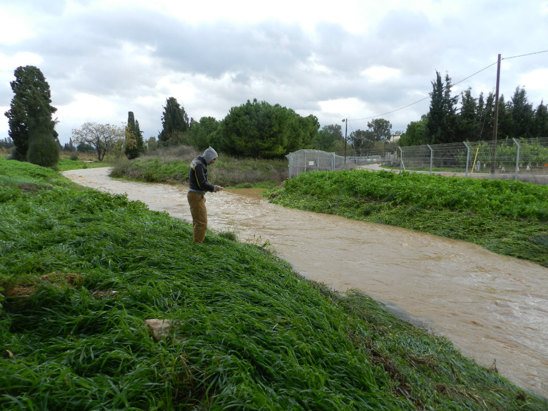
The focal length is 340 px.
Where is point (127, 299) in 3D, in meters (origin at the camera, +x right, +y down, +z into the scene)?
(-1.32, 0.85, 3.11)

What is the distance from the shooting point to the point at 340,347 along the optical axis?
3002 millimetres

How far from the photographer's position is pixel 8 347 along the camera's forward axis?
2271 mm

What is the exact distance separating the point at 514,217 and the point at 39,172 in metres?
23.9

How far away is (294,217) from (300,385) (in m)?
11.0

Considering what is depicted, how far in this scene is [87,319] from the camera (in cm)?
276

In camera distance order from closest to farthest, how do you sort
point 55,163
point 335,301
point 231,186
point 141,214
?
point 335,301, point 141,214, point 231,186, point 55,163

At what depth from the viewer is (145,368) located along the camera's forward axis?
7.34 ft

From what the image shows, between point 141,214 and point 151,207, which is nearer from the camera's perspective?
point 141,214

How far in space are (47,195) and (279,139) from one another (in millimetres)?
24081

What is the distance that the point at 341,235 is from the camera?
10133 mm

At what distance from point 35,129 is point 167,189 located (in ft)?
58.8

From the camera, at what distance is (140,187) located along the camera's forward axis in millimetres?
25297

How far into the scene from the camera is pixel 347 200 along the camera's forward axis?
14250mm

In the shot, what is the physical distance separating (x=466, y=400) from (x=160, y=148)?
55.6 m

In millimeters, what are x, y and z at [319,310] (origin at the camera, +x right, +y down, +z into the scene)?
(503, 1161, 3811)

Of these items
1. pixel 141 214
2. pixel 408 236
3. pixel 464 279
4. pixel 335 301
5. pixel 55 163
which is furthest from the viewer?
pixel 55 163

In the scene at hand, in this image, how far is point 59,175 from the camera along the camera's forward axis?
24.5m

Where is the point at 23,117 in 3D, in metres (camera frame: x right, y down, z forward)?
(-24.48, -8.63, 33.59)

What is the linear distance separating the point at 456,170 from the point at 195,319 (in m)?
18.8

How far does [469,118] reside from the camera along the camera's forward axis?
37.0 m

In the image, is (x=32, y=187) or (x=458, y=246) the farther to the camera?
(x=32, y=187)
